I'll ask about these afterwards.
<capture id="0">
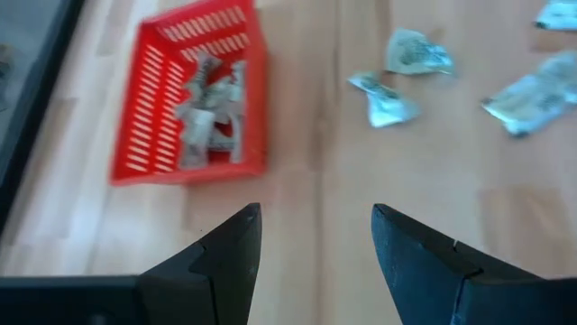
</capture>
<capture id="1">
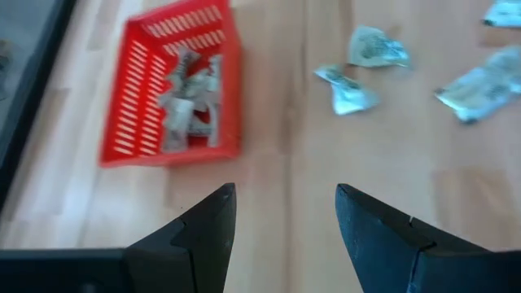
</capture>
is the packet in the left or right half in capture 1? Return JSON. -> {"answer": "right"}
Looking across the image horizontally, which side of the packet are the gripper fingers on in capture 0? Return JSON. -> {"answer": "left"}
